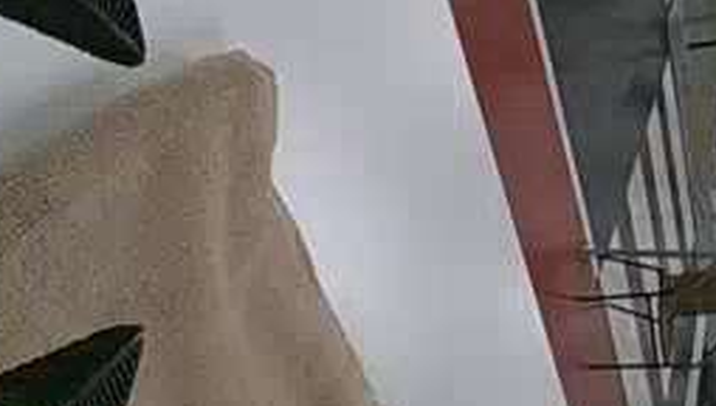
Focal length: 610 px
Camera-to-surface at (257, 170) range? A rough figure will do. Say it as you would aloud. thirty-three centimetres
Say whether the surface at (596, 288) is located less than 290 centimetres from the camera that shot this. no
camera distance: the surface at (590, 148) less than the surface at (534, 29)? no
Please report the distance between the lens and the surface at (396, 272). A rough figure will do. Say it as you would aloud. forty-eight centimetres
